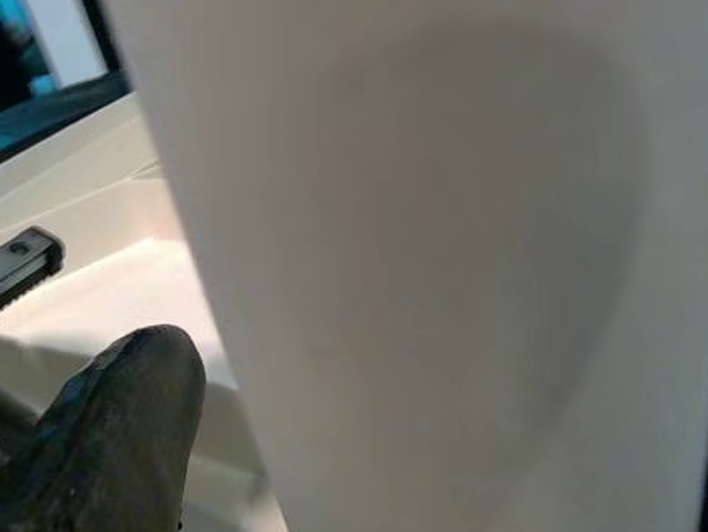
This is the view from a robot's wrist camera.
The depth at pixel (115, 502) is 6.1cm.
In this image, the depth of pixel (655, 142) is roughly 5.8cm.
Of pixel (175, 475) and pixel (436, 76), the one in front from the camera's view is pixel (436, 76).
Pixel (200, 49) appears at a camera distance of 5.2cm.
From the viewpoint of this photo, pixel (143, 529) is 6.5cm away.
